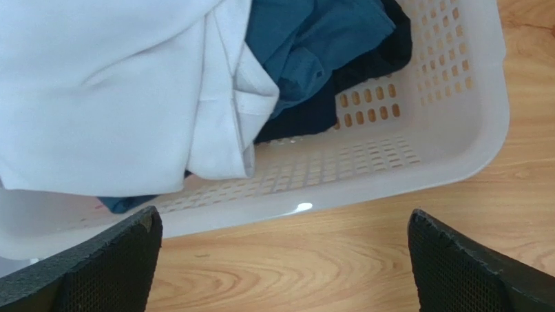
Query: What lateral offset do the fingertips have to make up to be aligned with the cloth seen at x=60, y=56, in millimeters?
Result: Left by 143 millimeters
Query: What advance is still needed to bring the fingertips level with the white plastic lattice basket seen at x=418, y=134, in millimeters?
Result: 141 millimeters
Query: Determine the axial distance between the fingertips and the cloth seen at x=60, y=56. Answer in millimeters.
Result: 148 millimeters
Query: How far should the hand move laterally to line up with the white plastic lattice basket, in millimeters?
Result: Right by 96 millimeters
